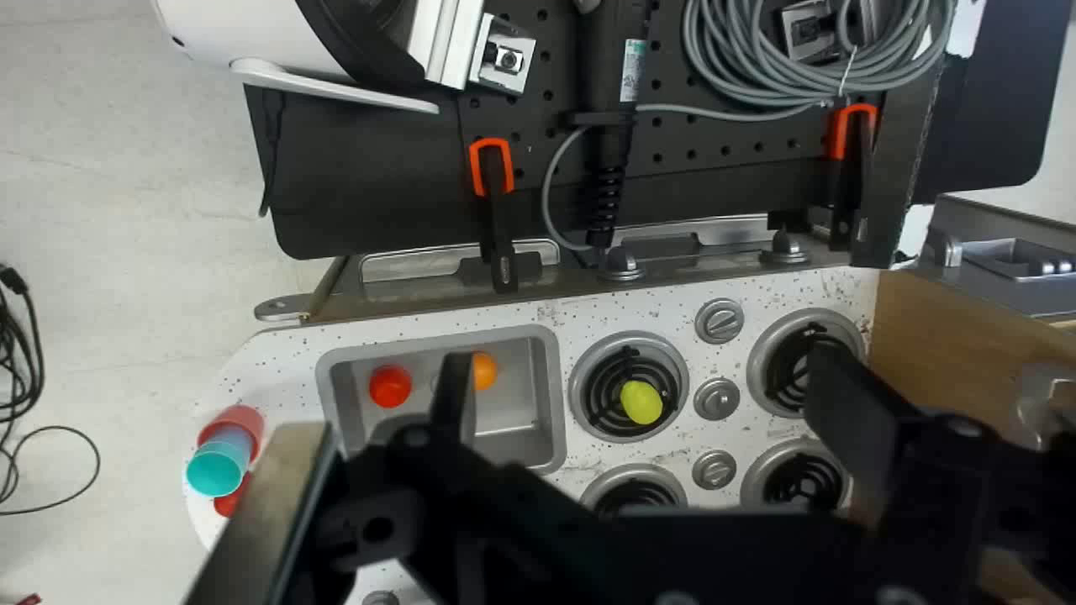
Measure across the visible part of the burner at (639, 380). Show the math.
Actual size ≈ 13.4 cm
Edge pixels: (573, 414), (682, 359)
Size in the image = √((682 − 573)² + (414 − 359)²) = 122 px
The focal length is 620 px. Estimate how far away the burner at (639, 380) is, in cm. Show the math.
Depth = focal length × actual size / size in the image = 620 × 13.4 / 122 = 68.1 cm
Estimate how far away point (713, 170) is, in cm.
45.0
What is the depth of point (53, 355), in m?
1.132
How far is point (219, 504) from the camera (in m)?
0.650
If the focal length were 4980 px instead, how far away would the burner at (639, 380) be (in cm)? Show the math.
Depth = focal length × actual size / size in the image = 4980 × 13.4 / 122 = 547.0 cm
